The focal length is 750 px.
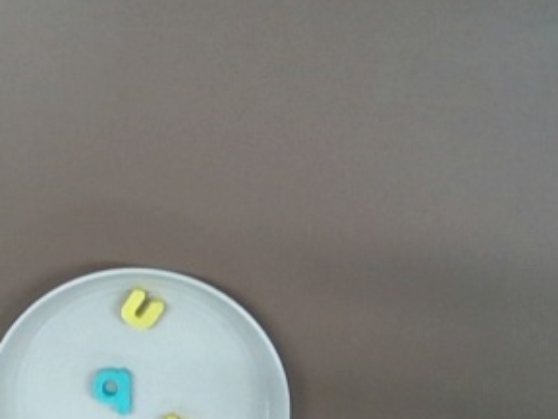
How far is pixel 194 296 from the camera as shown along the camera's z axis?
474 mm

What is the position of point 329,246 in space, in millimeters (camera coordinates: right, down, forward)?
(31, 25, 491)

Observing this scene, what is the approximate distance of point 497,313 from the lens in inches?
20.15

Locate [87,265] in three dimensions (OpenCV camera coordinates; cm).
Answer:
(-12.4, 3.6, 47.3)

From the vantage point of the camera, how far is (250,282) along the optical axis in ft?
1.60

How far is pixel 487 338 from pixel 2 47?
364 mm

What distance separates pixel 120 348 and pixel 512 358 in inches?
10.39

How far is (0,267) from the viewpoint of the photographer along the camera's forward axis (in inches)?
18.37

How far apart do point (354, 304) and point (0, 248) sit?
0.23 meters

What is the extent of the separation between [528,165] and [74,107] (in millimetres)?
287

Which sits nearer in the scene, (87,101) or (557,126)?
(87,101)

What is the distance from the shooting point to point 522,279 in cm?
51.0

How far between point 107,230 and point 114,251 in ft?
0.05

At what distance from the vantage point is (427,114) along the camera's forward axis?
1.587 feet

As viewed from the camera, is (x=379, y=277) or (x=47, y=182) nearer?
(x=47, y=182)

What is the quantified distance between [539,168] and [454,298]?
9.7cm

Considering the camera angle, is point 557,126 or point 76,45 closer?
point 76,45

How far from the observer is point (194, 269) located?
0.48 m

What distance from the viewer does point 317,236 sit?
0.49 meters

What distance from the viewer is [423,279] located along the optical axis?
1.645 ft

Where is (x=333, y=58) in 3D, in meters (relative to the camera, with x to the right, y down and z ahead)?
(0.031, -0.090, 0.471)
